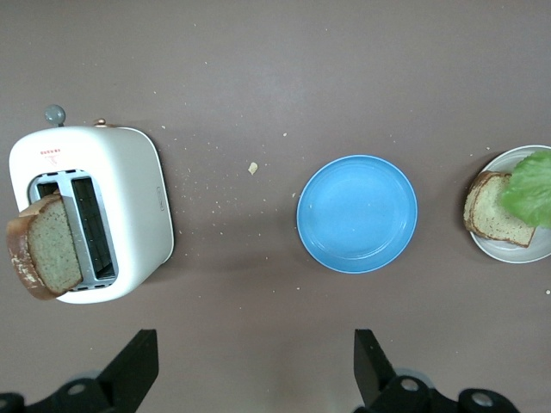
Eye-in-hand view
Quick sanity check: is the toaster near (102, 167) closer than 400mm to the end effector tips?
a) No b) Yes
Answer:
b
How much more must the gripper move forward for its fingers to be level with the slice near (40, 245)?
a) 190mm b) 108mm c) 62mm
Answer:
a
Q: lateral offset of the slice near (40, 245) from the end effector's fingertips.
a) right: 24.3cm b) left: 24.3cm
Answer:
b
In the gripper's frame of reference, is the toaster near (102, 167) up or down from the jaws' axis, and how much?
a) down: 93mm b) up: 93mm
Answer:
b
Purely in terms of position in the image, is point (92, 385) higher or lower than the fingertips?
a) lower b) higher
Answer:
a
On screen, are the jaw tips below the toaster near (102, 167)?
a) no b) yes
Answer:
b
